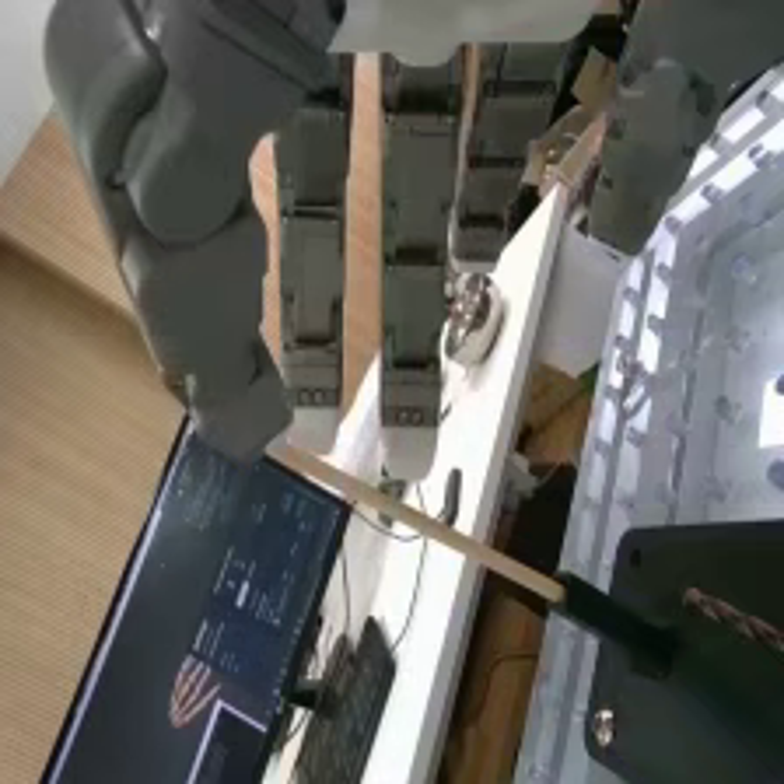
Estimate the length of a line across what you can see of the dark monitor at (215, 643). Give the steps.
Physical size: about 31.7 cm
Edge pixels: (113, 602), (294, 675)
Size in the image = sqrt((294 - 113)^2 + (675 - 602)^2) = 195 px
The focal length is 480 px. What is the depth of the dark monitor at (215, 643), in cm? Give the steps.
Distance from the camera = focal length * physical size / size in the image = 480 * 31.7 / 195 = 78.0 cm
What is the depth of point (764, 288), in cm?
19.8
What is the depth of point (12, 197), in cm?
215.7
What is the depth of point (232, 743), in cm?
77.0
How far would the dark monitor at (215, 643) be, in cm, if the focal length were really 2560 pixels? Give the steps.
Distance from the camera = focal length * physical size / size in the image = 2560 * 31.7 / 195 = 416.2 cm
